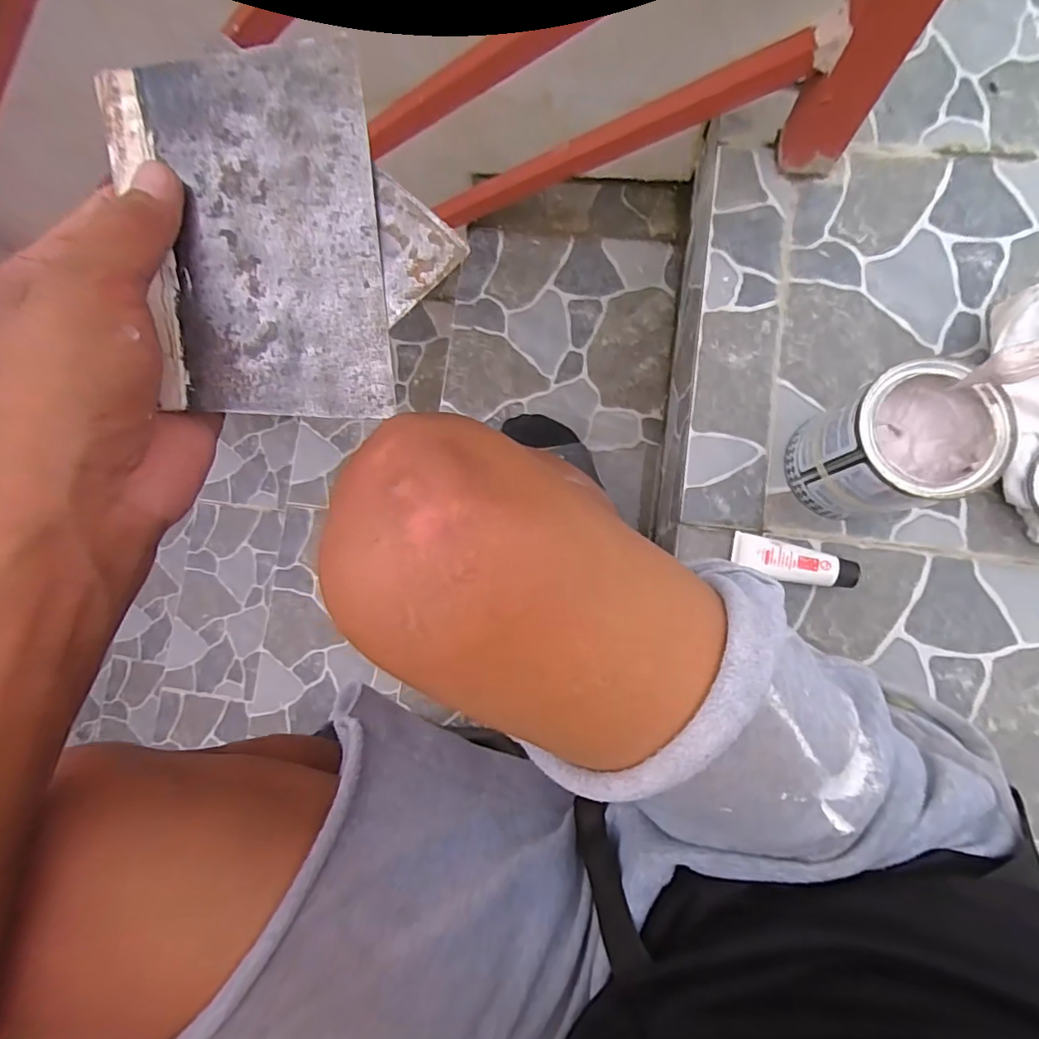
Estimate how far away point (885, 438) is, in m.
0.391
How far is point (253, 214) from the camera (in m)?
0.206
